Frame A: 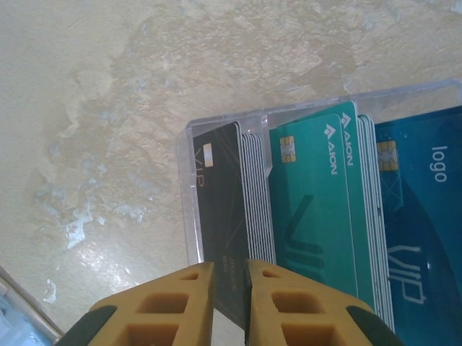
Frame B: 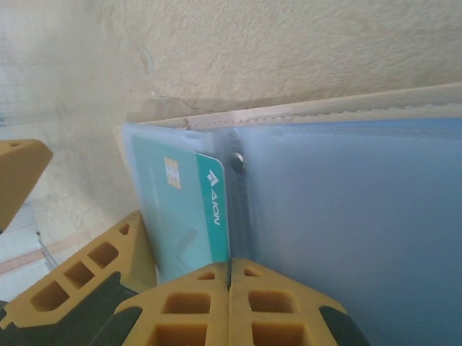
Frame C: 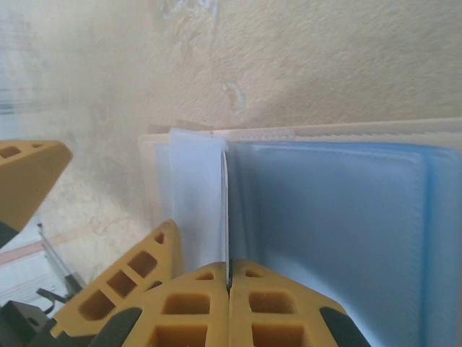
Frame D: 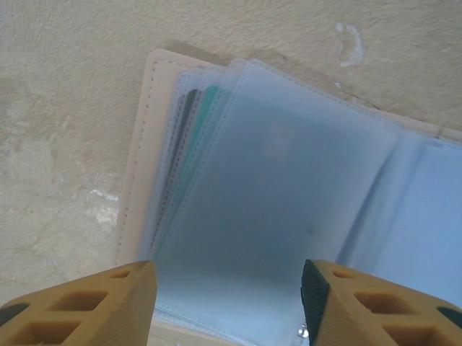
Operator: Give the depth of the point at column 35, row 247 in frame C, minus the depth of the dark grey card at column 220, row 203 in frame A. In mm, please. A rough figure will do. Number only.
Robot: 499
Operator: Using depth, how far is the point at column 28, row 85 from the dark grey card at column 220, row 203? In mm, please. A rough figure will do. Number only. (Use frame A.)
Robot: 154
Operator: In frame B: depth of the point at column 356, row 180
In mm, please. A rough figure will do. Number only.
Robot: 66
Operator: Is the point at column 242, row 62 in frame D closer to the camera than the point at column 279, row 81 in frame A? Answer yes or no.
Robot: Yes
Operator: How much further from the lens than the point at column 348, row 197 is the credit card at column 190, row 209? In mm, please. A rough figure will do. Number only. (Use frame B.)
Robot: 33
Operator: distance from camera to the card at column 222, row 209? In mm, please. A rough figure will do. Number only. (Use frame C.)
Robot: 129
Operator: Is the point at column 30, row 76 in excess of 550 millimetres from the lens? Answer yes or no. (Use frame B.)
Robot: No
